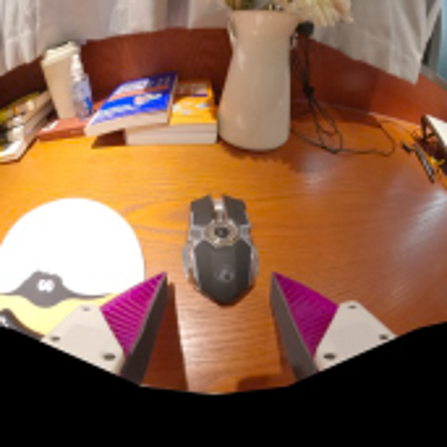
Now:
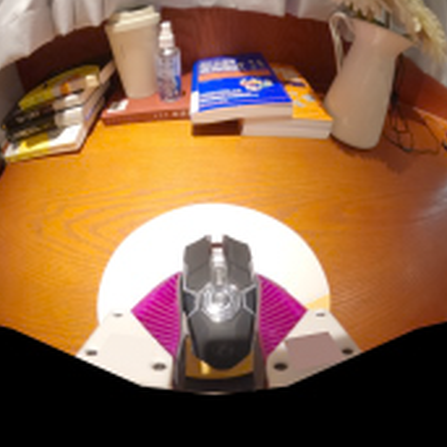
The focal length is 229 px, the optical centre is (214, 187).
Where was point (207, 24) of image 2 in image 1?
[126, 50]
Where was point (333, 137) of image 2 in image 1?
[223, 141]
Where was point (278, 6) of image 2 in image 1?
[149, 23]
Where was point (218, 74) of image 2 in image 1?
[125, 93]
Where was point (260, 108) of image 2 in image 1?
[135, 118]
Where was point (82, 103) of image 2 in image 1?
[24, 122]
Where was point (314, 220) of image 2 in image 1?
[160, 217]
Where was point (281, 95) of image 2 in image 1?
[160, 105]
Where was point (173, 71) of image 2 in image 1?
[83, 94]
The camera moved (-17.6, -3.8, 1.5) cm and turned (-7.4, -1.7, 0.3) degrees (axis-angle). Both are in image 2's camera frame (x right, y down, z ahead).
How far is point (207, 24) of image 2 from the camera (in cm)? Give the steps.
Match in image 1: (126, 50)
Lens distortion: too large to triangulate
Depth ~ 37.2 cm
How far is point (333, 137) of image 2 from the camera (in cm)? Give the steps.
Match in image 1: (223, 141)
Lens distortion: too large to triangulate
Depth ~ 35.3 cm
